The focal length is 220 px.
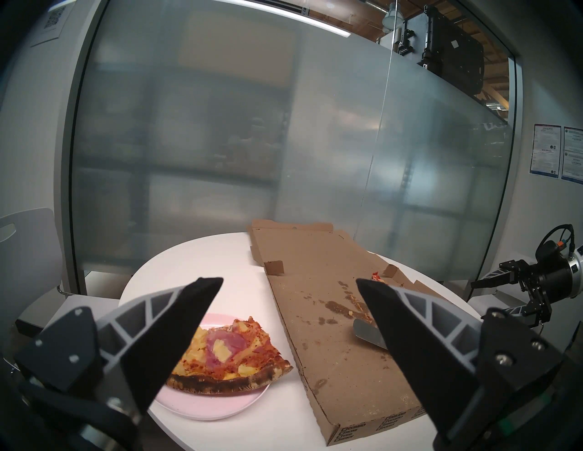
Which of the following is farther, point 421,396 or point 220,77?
point 220,77

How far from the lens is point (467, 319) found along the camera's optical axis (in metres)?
0.062

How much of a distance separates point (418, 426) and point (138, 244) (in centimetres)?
111.5

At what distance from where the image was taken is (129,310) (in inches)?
2.66

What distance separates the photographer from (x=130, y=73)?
2.410 feet

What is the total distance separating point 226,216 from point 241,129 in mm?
388

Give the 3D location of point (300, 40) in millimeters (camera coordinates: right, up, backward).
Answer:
(47, 804, -863)

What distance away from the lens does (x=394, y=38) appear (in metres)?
1.291

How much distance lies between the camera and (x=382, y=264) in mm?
761

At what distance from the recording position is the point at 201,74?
812 millimetres

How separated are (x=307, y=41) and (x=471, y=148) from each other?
1.181m

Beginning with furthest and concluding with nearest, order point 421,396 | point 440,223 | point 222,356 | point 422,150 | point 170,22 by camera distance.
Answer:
point 440,223
point 422,150
point 170,22
point 222,356
point 421,396

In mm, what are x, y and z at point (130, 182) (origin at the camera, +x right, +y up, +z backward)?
(-668, 178, -856)

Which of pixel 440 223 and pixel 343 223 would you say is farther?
pixel 440 223

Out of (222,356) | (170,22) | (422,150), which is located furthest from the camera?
(422,150)

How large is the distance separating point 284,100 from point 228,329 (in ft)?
3.017

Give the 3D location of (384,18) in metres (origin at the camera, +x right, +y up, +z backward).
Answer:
(1.034, 2.246, -1.968)

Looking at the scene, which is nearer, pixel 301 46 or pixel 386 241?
pixel 301 46

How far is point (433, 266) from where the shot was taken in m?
1.406

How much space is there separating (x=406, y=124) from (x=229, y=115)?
88.6 cm

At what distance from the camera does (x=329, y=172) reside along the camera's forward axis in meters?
1.060

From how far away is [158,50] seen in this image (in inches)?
29.09

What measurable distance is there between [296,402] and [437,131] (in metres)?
1.425
